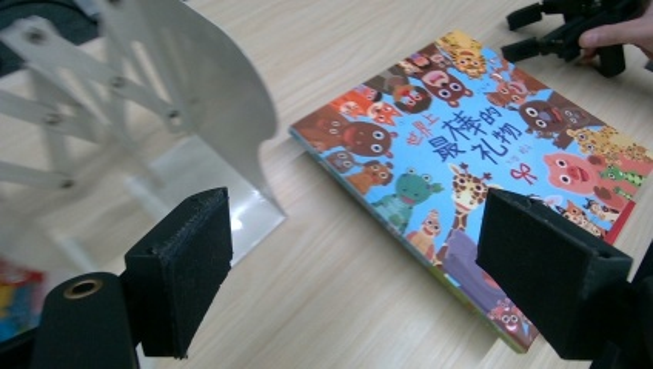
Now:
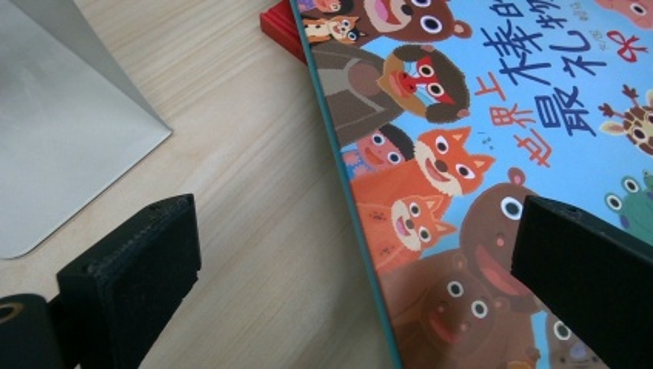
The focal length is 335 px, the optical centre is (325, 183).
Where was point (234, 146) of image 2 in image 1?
[318, 227]
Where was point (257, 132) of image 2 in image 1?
[330, 219]
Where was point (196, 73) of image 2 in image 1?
[296, 182]
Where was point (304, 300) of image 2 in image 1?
[354, 314]
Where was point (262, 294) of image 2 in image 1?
[333, 309]
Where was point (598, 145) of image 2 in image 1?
hidden
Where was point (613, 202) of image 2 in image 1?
hidden
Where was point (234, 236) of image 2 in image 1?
[318, 277]
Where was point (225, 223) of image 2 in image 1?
[313, 270]
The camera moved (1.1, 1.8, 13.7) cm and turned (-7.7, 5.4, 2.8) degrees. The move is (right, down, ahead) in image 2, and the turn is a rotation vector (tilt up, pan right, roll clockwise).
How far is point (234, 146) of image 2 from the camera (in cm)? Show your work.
Match in image 1: (318, 227)
Lens distortion: small
Without the rotation = (318, 227) rotated by (7.7, -5.4, -2.8) degrees = (287, 183)
Disparity in x = 287 - 234 = 53 px
Pixels from centre = 287 - 325 = -38 px
Depth = (focal length × move right - pixels from centre × move ahead) / disparity = (335 × 1.1 - (-38) × 13.7) / 53 = (368.5 - (-520.6)) / 53 = 889.1 / 53 = 16.8 cm
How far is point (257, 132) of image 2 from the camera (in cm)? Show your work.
Match in image 1: (330, 219)
Lens distortion: small
Without the rotation = (330, 219) rotated by (7.7, -5.4, -2.8) degrees = (299, 174)
Disparity in x = 299 - 257 = 42 px
Pixels from centre = 299 - 325 = -26 px
Depth = (focal length × move right - pixels from centre × move ahead) / disparity = (335 × 1.1 - (-26) × 13.7) / 42 = (368.5 - (-356.2)) / 42 = 724.7 / 42 = 17.3 cm
